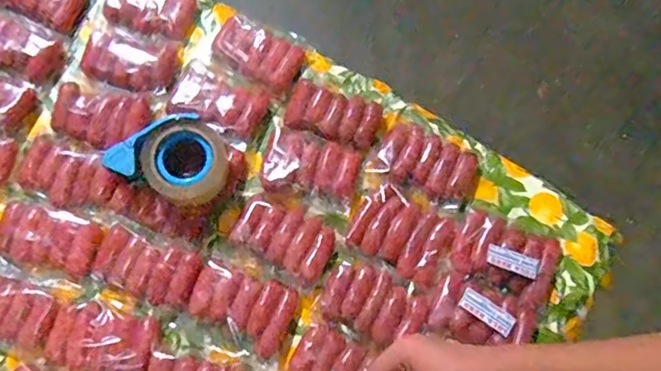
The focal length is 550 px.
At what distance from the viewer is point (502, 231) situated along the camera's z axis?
2.447 ft

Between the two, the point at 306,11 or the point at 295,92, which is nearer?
the point at 295,92

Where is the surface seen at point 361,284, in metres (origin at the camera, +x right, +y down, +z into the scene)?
(0.040, 0.129, 0.714)

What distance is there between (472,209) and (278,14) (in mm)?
1669

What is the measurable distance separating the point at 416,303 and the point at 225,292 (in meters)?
0.246

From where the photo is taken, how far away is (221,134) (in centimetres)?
75.4

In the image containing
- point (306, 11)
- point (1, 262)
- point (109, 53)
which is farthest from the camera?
point (306, 11)

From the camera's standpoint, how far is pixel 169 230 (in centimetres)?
72.5

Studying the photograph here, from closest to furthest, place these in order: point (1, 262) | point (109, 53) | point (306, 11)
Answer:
point (1, 262) < point (109, 53) < point (306, 11)

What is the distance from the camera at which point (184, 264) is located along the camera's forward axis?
70.3cm

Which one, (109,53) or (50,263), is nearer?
(50,263)

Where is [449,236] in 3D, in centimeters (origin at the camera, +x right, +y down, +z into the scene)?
(15.7, 6.8, 73.7)

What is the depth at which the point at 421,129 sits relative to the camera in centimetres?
79.0

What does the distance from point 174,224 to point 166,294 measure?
0.098 meters

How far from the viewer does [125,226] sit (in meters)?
0.712

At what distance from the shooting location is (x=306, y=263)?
722mm

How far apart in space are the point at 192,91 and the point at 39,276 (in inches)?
12.58

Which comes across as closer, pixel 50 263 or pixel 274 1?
pixel 50 263

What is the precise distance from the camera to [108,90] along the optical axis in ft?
2.533

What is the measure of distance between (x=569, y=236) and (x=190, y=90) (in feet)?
1.833

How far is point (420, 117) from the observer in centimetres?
80.7

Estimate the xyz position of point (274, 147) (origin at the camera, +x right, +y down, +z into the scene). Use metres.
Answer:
(-0.078, -0.053, 0.763)

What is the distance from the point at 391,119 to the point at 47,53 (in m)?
0.508
